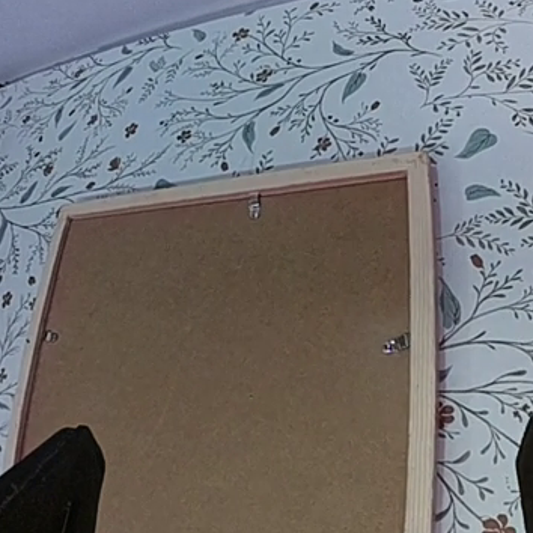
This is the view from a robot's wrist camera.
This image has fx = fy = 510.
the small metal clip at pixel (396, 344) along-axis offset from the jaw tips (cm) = 16.0
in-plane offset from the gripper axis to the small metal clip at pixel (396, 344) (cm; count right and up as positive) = (+5.5, -11.1)
